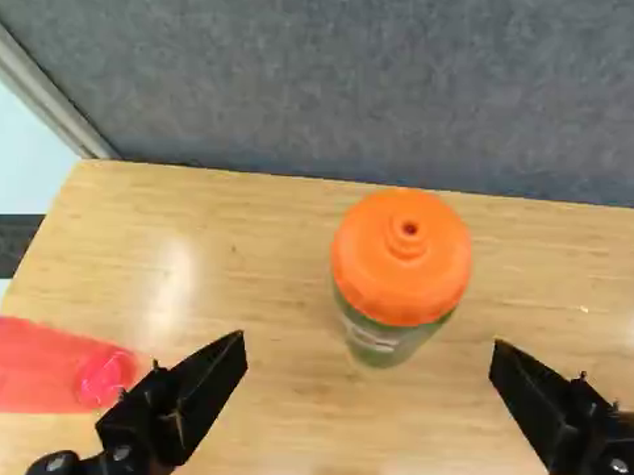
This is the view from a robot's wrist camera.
Is pixel (x=442, y=57) in excess of 70 cm from the lens? True or false? false
Need depth of pixel (x=226, y=19) from the camera. (in cm) Answer in a sentence. Pixel (x=226, y=19) sits about 31 cm away.
depth from camera for pixel (x=61, y=244)
(in cm) Tell me briefly. 43 cm.
Could you estimate how far pixel (x=503, y=134) is from the camera (cm)? Tell me briefly. 34 cm or so.
how far away is pixel (x=213, y=453) from the camera in this shot
(in cm) Tell me briefly. Roughly 29 cm from the viewpoint.
If I drew a straight line from pixel (x=142, y=215) to pixel (x=226, y=19), how long would it be (cm)? Tell me briefly. approx 25 cm
